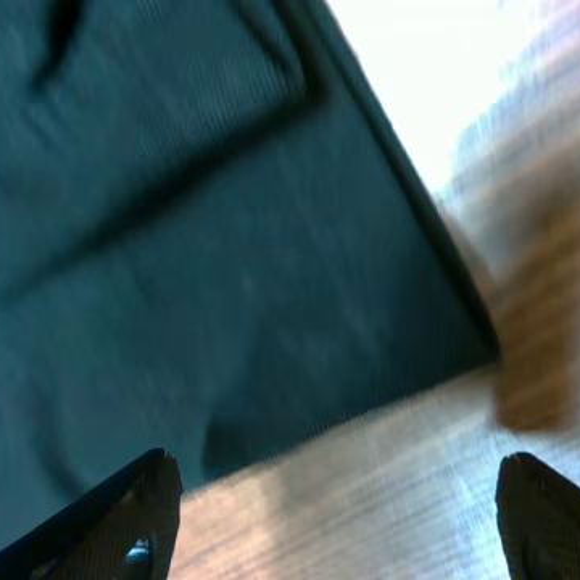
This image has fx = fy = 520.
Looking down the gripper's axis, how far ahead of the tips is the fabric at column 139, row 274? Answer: Approx. 1.7in.
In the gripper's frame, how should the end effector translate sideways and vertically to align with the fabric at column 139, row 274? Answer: Left by 1.9in; up by 0.9in.
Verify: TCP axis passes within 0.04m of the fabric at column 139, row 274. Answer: No.
